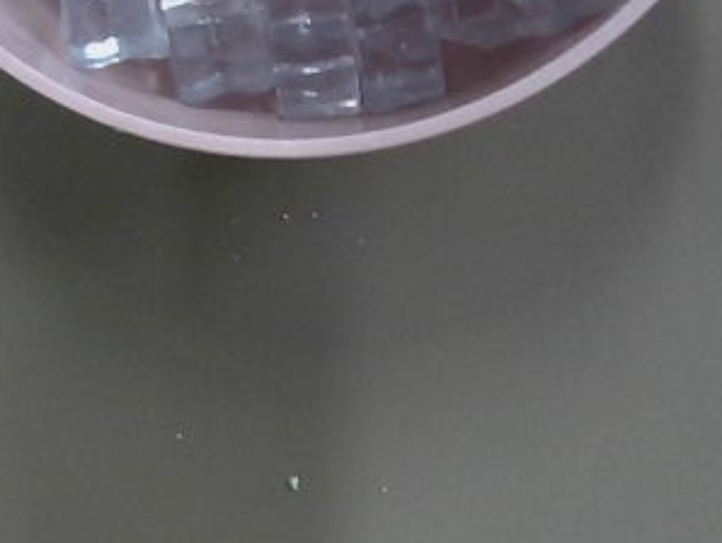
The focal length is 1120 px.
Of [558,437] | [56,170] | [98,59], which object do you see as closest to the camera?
[98,59]

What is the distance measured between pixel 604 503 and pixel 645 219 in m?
0.08

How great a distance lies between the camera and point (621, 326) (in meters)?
0.30

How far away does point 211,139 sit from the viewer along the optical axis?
0.23m

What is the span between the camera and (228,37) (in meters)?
0.26

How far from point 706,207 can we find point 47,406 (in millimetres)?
189

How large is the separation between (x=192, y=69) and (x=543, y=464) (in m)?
0.14

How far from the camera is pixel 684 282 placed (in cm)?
29.7

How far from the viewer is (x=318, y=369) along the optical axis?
30.6cm

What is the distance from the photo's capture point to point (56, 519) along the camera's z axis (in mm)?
311

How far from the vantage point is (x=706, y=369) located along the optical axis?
294 millimetres

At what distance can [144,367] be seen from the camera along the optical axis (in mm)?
312

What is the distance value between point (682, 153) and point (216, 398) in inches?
5.60

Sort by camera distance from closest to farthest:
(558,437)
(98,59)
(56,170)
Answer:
(98,59) → (558,437) → (56,170)

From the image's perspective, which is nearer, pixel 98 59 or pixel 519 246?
pixel 98 59

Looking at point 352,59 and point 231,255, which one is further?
point 231,255

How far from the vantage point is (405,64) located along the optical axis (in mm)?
255

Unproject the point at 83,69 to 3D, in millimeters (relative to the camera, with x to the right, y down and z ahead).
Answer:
(-60, -44, 243)

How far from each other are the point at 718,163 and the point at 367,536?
137 millimetres

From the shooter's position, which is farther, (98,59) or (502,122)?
(502,122)

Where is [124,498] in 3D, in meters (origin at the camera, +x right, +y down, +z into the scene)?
(-0.065, 0.063, 0.309)

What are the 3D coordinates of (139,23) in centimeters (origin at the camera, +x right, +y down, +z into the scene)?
(-5.0, -5.6, 25.4)

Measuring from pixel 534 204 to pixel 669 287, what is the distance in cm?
4.2
